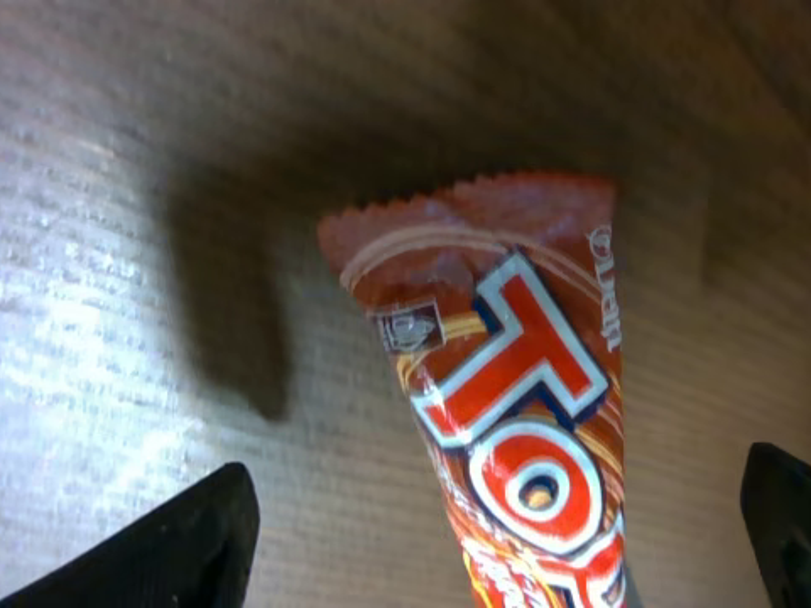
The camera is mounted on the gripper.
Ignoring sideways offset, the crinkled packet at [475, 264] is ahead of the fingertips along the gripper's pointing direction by 13 mm.
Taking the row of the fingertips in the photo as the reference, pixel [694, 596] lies below it.
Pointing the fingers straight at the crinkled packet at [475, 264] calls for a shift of 2 mm left and 39 mm up.
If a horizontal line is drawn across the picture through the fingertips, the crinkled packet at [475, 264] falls above it.
